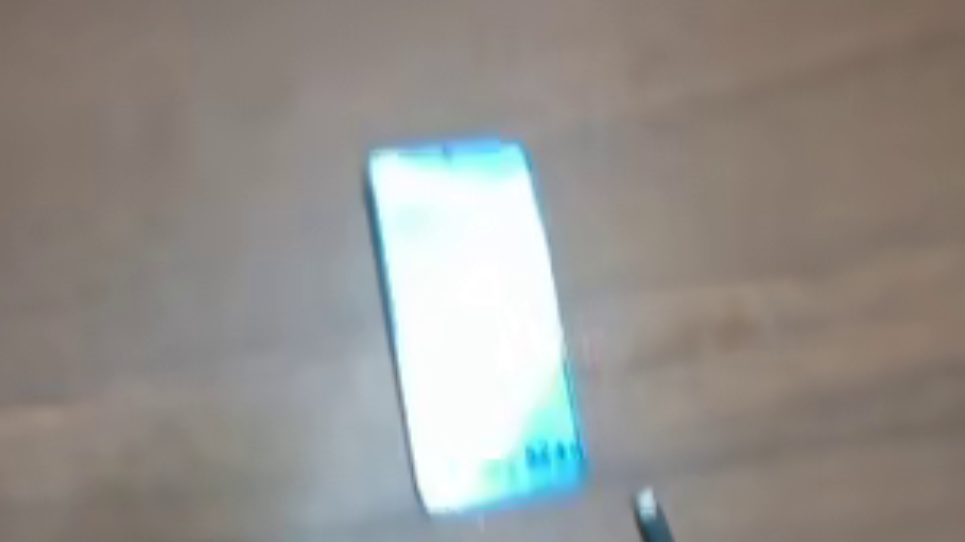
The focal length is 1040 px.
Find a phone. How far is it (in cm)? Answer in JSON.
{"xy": [469, 285], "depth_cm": 46.2}
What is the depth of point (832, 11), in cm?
53.0
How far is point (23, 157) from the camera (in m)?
0.436
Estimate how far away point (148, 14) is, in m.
0.455
